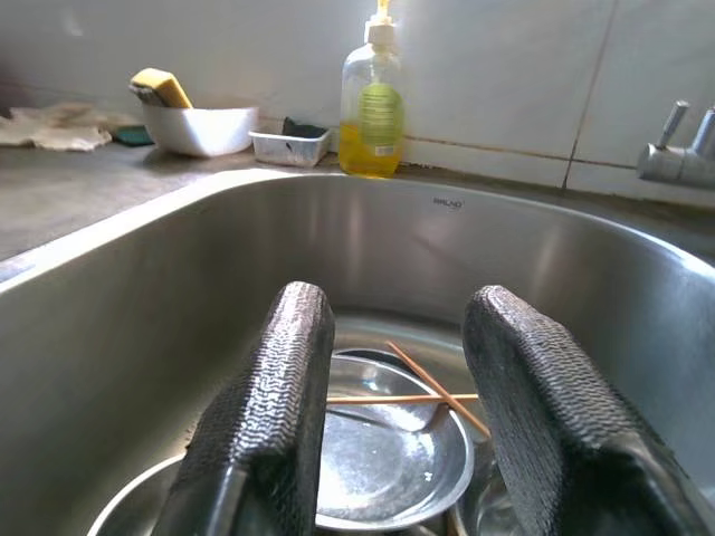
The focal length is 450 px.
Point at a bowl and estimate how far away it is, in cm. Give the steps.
Pixel: (205, 133)
Edges: (149, 130), (255, 128)
Span in the image = √((255 − 149)² + (130 − 128)²) = 106 px
True span ≈ 11.7 cm
Distance from the camera = focal length × true span ÷ span in the image = 450 × 11.7 ÷ 106 = 49.7 cm
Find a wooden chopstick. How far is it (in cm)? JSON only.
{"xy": [406, 357], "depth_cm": 46.9}
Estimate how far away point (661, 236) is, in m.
0.404
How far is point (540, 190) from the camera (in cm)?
49.8
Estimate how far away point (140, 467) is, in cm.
31.9
